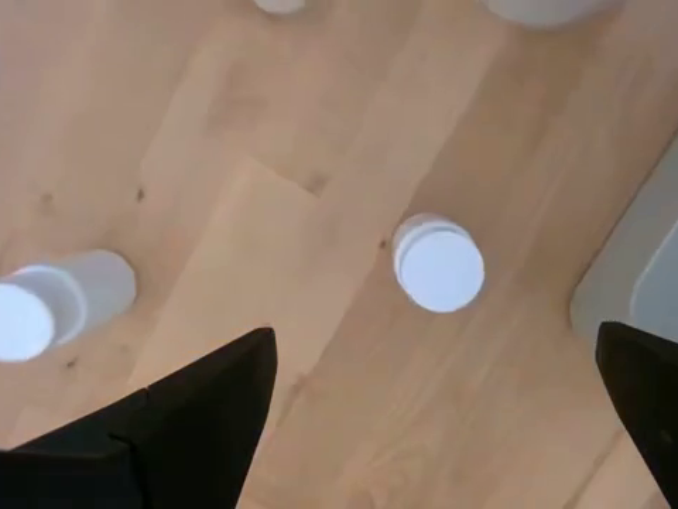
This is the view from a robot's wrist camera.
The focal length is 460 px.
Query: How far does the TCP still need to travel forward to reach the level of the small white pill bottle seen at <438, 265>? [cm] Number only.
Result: 8.4
